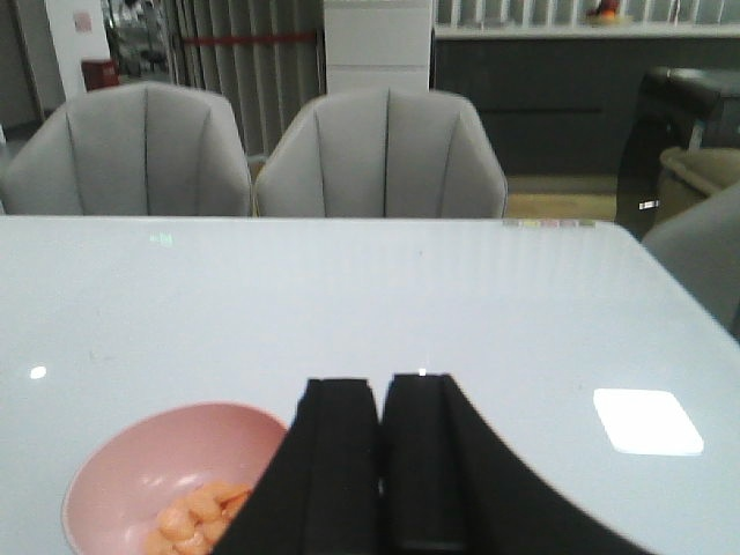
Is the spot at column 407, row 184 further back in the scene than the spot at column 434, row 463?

yes

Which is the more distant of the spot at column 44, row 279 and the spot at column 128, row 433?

the spot at column 44, row 279

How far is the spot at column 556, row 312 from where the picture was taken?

24.4 inches

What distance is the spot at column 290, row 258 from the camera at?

30.0 inches

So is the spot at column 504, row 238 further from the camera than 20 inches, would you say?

yes

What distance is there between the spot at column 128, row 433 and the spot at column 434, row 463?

13.0 inches

